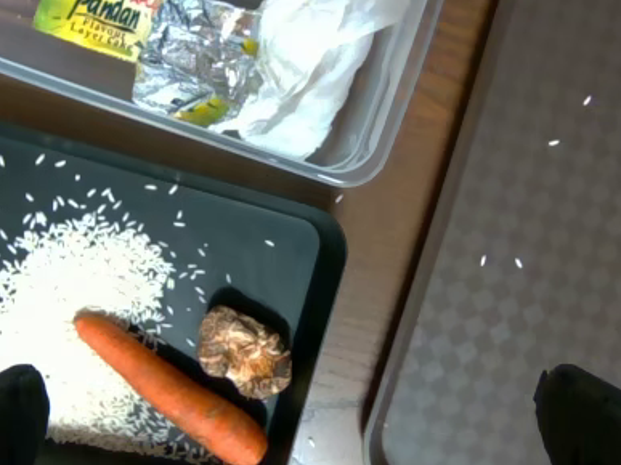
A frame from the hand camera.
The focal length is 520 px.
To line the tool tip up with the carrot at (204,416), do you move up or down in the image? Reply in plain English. Direction: down.
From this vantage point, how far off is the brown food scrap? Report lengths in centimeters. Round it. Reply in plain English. That's 30 cm.
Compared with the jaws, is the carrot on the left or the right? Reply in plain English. Easy: left.
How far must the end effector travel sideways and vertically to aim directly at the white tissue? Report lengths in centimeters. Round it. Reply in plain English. Move 1 cm to the right and 4 cm up to align with the white tissue.
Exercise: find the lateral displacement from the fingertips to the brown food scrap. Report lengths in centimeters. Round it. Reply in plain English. About 3 cm to the left, I think.
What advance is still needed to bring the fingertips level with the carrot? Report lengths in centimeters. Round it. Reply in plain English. The carrot is 15 cm ahead.
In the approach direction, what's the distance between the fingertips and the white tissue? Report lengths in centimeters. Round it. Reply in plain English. Roughly 23 cm ahead of the tips.
